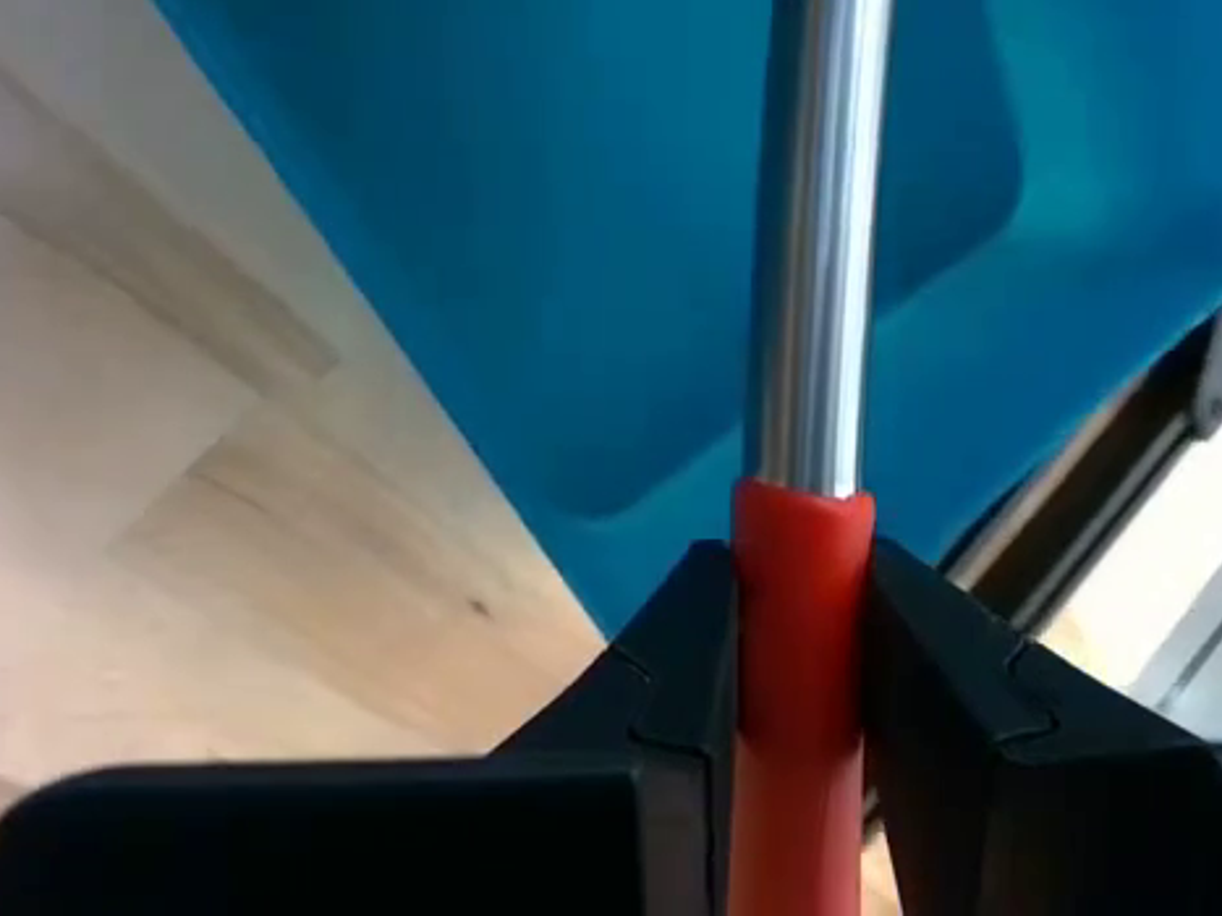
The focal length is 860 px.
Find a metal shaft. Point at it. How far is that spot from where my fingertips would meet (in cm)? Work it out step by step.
Where the fingertips would meet: pixel (807, 585), depth ≈ 10.9 cm
Metal shaft: pixel (830, 24), depth ≈ 8.8 cm
Forward = object depth − fingertip depth = 8.8 − 10.9 = -2.1 cm
Right of the fingertips ≈ 0.0 cm
Down from the fingertips ≈ -6.1 cm
Total distance = √(forward² + right² + down²) = √((-2.1)² + 0.0² + (-6.1)²) = 6.5 cm
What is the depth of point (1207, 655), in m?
2.28
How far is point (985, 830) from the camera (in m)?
0.06
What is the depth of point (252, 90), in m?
0.15
